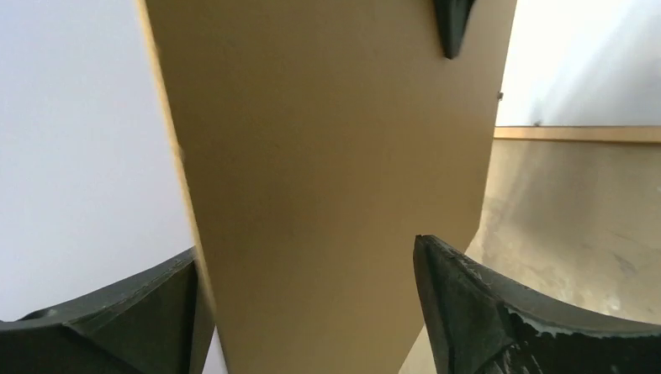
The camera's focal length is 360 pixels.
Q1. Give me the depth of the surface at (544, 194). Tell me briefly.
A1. That's 450 mm.

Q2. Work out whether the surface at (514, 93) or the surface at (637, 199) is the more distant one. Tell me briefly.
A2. the surface at (514, 93)

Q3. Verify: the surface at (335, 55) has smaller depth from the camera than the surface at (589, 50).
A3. yep

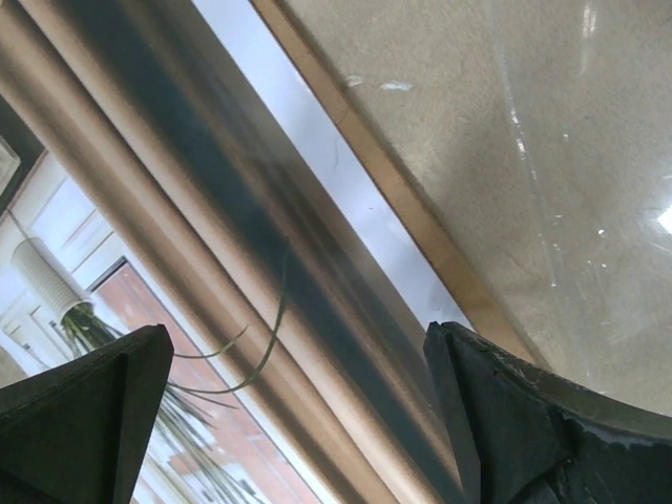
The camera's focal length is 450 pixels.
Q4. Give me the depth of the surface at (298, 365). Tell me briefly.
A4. That's 202 mm.

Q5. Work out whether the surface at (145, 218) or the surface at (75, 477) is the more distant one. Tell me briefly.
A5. the surface at (145, 218)

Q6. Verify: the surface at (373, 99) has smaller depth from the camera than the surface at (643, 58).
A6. nope

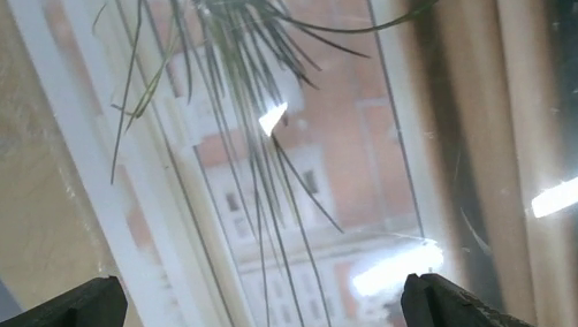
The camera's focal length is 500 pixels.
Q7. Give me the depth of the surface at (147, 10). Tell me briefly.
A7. That's 240 mm.

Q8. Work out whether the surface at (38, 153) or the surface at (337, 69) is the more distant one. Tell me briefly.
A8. the surface at (38, 153)

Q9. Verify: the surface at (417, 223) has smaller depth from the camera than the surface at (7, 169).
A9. yep

